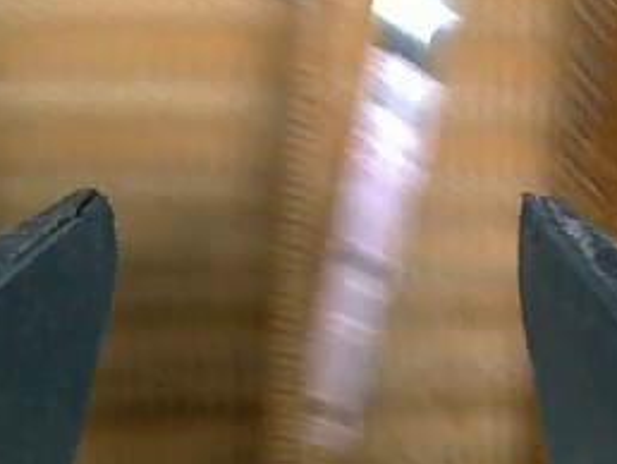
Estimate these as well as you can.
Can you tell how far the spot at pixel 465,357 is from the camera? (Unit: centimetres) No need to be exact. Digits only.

30

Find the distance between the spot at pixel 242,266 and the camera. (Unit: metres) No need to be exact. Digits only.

0.28

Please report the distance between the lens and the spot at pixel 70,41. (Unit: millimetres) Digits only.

254

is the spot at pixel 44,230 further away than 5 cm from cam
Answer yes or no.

Yes

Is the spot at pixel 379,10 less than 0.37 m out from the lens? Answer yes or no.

Yes

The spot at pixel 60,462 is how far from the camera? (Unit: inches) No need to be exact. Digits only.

5

